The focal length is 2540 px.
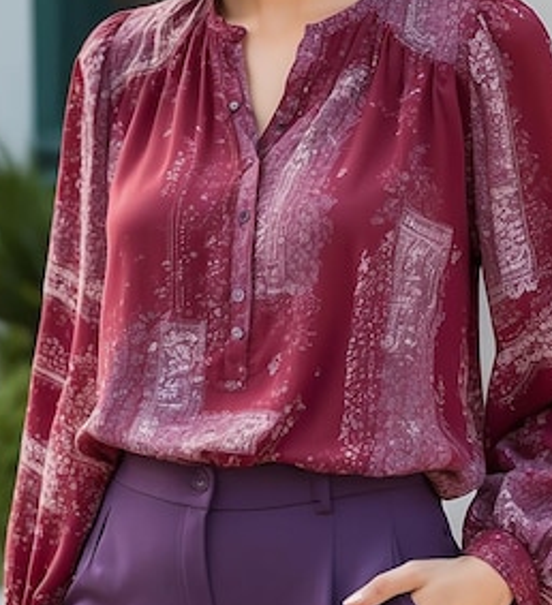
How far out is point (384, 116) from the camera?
219cm

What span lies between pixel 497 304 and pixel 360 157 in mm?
174

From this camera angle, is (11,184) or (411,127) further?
(11,184)

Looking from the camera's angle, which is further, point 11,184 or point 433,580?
point 11,184

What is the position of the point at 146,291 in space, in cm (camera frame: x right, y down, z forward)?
(-11, -1, 224)

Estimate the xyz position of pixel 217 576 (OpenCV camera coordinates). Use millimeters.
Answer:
(-49, 228, 2126)

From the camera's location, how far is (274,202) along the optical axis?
217 centimetres

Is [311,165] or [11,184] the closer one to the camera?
[311,165]

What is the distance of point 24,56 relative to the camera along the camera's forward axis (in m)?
6.62

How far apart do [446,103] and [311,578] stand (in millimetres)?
418

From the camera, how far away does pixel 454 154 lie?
85.4 inches

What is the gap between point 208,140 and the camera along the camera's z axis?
2.25 meters

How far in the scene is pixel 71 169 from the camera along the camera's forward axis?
239cm

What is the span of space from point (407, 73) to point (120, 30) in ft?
1.11

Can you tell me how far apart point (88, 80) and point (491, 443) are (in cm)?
50

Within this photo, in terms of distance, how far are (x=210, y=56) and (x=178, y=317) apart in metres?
0.25

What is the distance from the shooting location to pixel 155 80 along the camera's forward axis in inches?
91.6

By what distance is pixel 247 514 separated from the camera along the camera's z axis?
2.13m

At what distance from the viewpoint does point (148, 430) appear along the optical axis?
2.19 meters

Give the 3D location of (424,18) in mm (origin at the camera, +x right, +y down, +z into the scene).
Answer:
(130, -248, 2217)

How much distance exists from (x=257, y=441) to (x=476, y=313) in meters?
0.27
